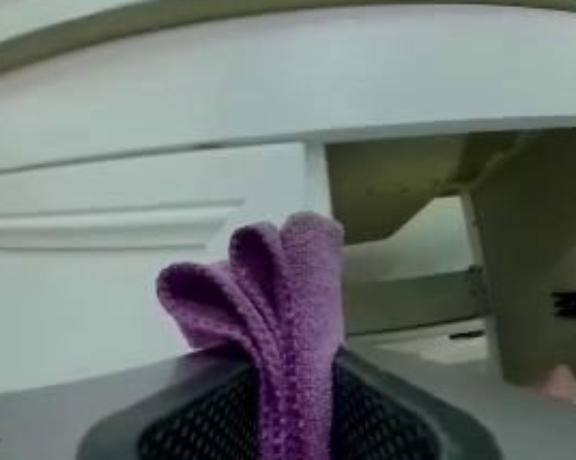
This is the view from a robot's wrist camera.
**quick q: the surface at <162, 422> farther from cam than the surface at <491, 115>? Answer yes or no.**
no

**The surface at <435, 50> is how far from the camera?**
16.5 centimetres

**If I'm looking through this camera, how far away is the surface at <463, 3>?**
17.0 centimetres

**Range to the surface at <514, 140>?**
37.5 centimetres

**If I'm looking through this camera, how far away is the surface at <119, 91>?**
18.2 centimetres

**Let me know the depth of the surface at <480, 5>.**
16.9 centimetres

